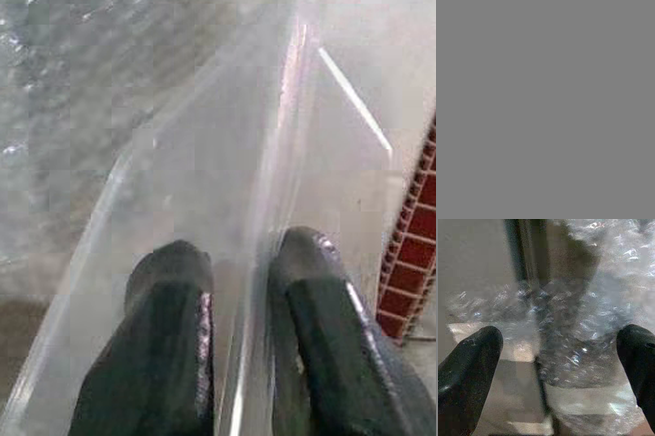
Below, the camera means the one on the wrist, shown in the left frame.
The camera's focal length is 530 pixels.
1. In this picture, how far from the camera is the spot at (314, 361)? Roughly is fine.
Roughly 7 centimetres
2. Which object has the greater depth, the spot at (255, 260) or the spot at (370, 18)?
The spot at (370, 18)
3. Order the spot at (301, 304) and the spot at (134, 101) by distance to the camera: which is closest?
The spot at (301, 304)
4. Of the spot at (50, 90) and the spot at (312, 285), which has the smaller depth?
The spot at (312, 285)
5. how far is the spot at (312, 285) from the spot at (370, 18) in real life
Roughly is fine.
Roughly 56 centimetres
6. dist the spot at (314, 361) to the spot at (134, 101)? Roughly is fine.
Roughly 16 centimetres
